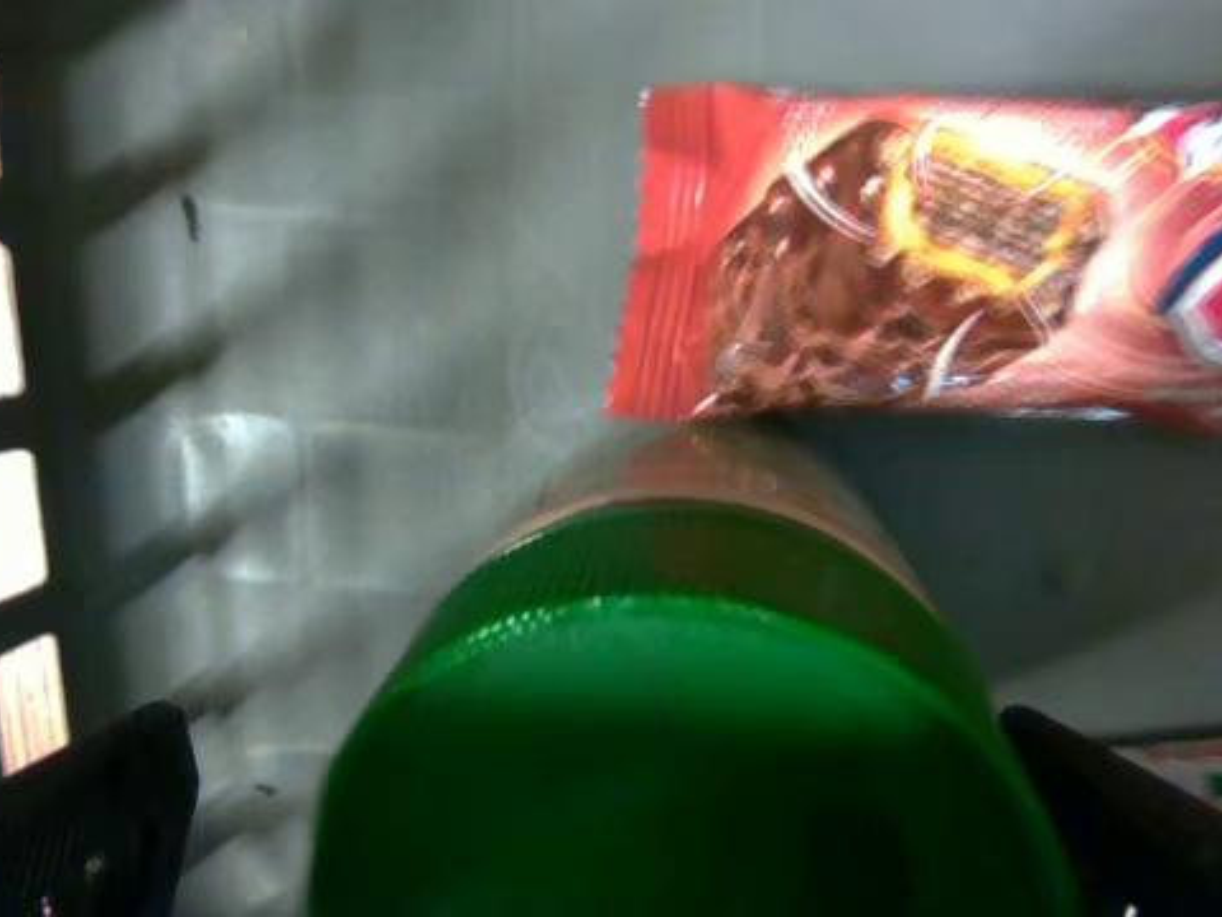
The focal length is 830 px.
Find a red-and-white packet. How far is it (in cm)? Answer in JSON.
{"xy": [999, 255], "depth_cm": 11.1}
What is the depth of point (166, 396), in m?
0.156
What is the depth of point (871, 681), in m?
0.062
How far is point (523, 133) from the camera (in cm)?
13.7
